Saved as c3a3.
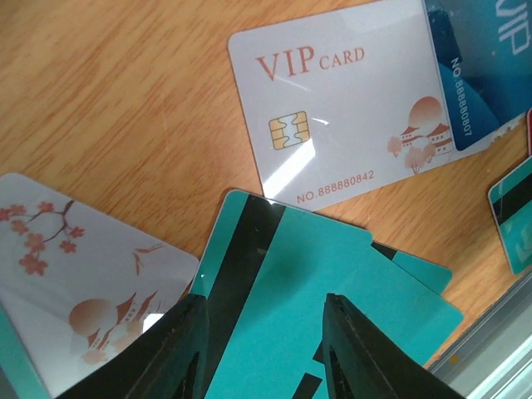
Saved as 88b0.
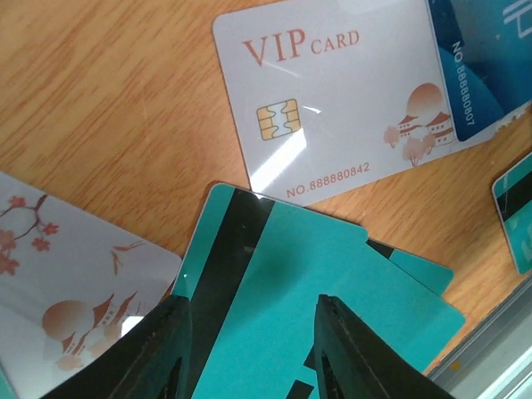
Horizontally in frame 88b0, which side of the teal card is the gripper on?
left
